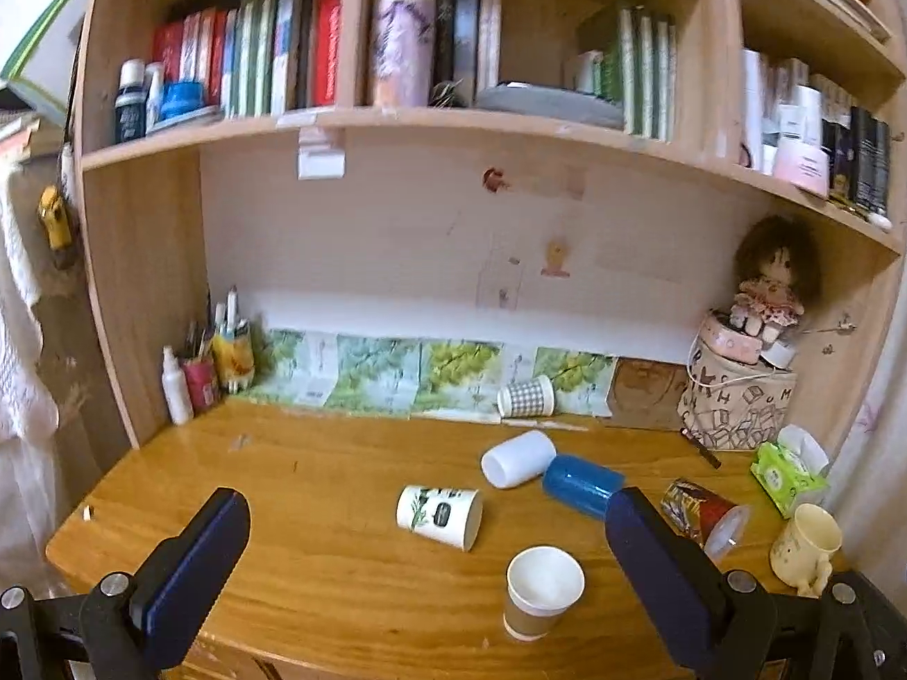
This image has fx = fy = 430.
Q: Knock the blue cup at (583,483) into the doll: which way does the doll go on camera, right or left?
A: right
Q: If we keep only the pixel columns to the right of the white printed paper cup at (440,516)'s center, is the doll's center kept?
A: yes
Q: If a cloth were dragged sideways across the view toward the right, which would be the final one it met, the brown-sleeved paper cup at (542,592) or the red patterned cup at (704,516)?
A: the red patterned cup
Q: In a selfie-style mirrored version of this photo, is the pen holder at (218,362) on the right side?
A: yes
